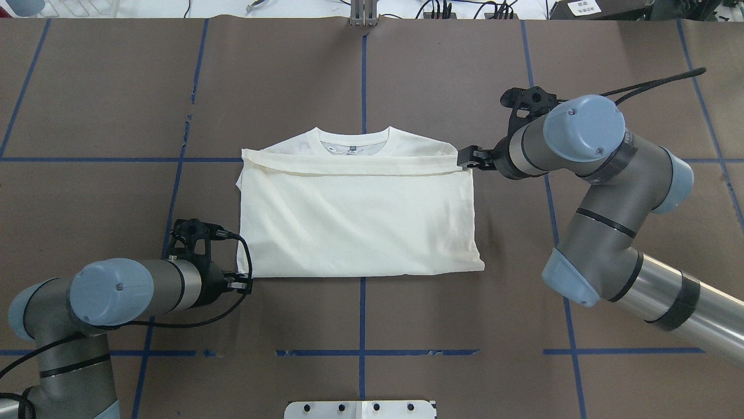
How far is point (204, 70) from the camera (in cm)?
97.8
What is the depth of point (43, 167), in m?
0.889
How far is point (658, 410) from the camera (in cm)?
73.3
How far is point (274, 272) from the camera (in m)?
0.796
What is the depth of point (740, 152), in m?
0.914
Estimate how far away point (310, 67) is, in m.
0.984
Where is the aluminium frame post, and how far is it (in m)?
(363, 13), 0.990 m
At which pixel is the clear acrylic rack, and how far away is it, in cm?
(58, 9), 116.0 cm
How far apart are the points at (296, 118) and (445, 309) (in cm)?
53.4
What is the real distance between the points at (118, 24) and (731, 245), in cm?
149.7
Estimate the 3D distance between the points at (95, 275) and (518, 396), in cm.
69.0
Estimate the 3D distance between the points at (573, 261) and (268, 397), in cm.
56.2
